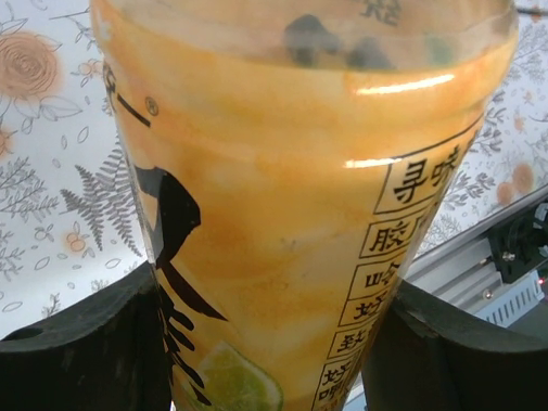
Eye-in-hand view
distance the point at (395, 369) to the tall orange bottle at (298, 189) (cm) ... 5.4
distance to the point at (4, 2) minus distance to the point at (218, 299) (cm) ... 19.5
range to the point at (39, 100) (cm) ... 27.8
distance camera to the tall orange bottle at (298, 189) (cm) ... 5.7
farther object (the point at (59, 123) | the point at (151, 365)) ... point at (59, 123)
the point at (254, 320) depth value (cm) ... 7.5
